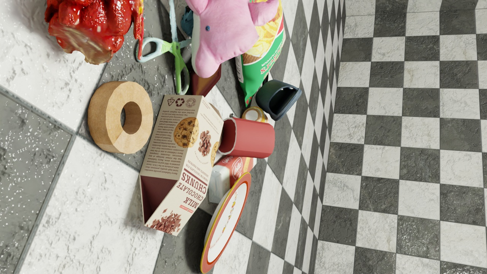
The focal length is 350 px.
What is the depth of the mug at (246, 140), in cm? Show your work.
Opposite edges: (221, 138), (274, 137)
Actual size ≈ 11.8 cm
Apparent size = √((274 - 221)² + (138 - 137)²) = 53 px
Depth = focal length × actual size / apparent size = 350 × 11.8 / 53 = 77.9 cm
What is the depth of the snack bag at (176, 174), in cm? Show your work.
Opposite edges: (201, 95), (158, 230)
Actual size ≈ 22.5 cm
Apparent size = √((201 - 158)² + (230 - 95)²) = 142 px
Depth = focal length × actual size / apparent size = 350 × 22.5 / 142 = 55.5 cm
